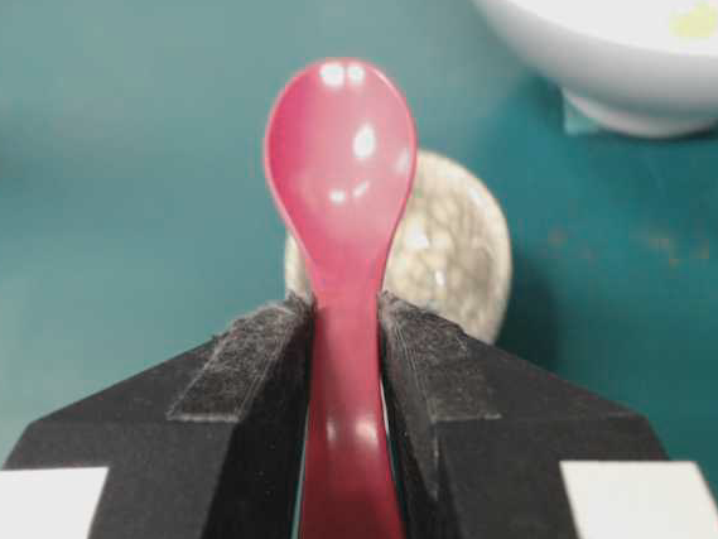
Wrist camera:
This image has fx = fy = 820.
The actual distance between the bowl at 618,53 and the spot at pixel 639,466 is close to 16.2cm.
The distance separating the block at 694,22 and the speckled dish at 448,248 is roughly 13.1cm.
Of the block at 694,22 and the bowl at 618,53, the one farther from the camera is the block.
In camera coordinates, the speckled dish at 448,248 has a depth of 23.9cm.
The spot at pixel 39,221 and the spot at pixel 658,107 are 20.4cm apart.
The distance from the camera to the spot at pixel 237,53 is 32.9cm.
